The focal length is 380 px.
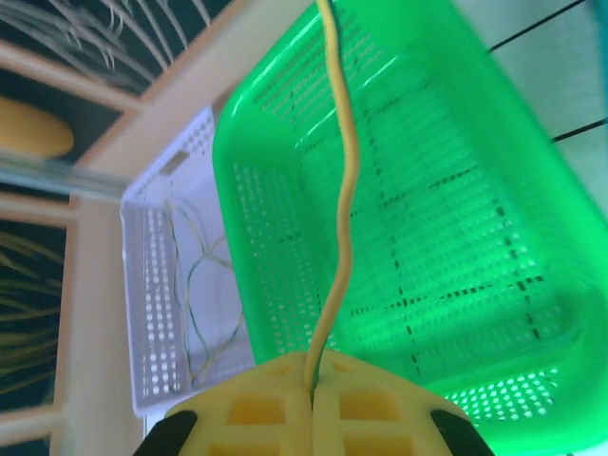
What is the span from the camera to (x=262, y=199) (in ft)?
1.353

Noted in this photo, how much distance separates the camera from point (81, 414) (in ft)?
2.059

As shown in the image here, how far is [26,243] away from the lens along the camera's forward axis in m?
0.641

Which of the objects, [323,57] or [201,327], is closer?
[323,57]

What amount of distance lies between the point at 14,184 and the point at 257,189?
0.513 meters

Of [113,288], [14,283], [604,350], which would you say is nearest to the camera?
[604,350]

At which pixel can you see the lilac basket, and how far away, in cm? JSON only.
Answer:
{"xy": [152, 313], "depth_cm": 56.1}

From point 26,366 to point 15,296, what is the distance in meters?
0.113

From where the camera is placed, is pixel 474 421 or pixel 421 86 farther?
pixel 421 86

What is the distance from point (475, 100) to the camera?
0.267 metres

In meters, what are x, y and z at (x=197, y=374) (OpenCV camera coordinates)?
(-0.153, 0.206, 0.538)

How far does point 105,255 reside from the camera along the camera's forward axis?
730 mm

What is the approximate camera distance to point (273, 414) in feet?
0.235

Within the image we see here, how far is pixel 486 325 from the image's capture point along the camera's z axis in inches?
11.62

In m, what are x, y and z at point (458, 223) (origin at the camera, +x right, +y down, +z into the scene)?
(0.133, -0.007, 0.321)

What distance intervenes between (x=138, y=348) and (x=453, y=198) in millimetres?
455

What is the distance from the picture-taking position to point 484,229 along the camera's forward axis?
30.6cm

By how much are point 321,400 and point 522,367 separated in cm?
26.6

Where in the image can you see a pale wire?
(184, 294)
